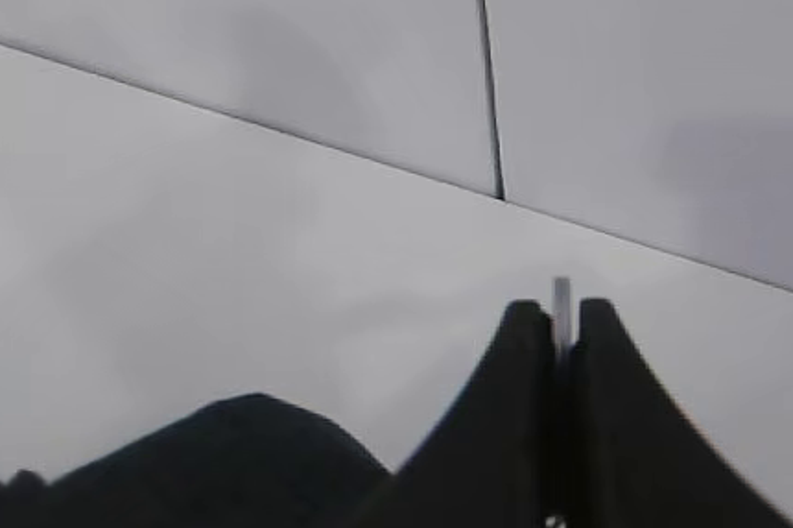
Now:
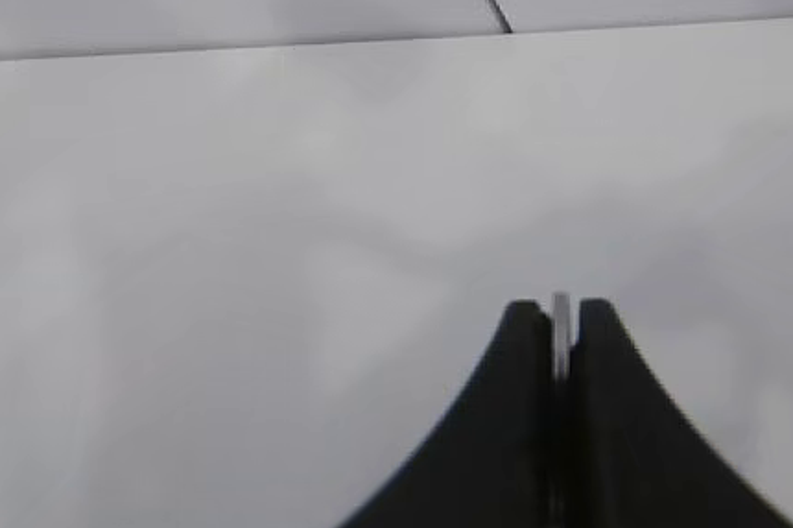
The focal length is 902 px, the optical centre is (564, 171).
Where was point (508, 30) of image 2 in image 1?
[501, 196]
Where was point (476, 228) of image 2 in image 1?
[438, 365]
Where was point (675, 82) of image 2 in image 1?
[631, 296]
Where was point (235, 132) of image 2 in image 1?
[244, 208]
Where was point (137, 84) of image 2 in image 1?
[162, 132]
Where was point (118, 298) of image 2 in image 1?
[98, 325]
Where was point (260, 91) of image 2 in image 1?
[276, 179]
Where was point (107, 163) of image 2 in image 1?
[116, 196]
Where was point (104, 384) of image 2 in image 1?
[65, 402]
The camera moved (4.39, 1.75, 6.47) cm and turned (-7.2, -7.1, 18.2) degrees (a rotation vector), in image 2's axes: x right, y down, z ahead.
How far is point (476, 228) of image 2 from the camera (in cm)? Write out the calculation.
Match in image 1: (438, 365)
Lens distortion: small
Without the rotation = (438, 365) rotated by (7.2, 7.1, -18.2) degrees = (598, 261)
Parallax in x = 598 − 476 = 122 px
Pixels from centre = 598 − 564 = 34 px
Depth = (focal length × move right − pixels from centre × move ahead) ÷ parallax = (902 × 4.39 − 34 × 6.47) ÷ 122 = (3959.78 − 219.98) ÷ 122 = 3739.8 ÷ 122 = 30.7 cm
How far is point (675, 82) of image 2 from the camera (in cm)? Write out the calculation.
Match in image 1: (631, 296)
Lens distortion: small
Without the rotation = (631, 296) rotated by (7.2, 7.1, -18.2) degrees = (761, 140)
Parallax in x = 761 − 675 = 86 px
Pixels from centre = 761 − 564 = 197 px
Depth = (focal length × move right − pixels from centre × move ahead) ÷ parallax = (902 × 4.39 − 197 × 6.47) ÷ 86 = (3959.78 − 1274.59) ÷ 86 = 2685.19 ÷ 86 = 31.2 cm
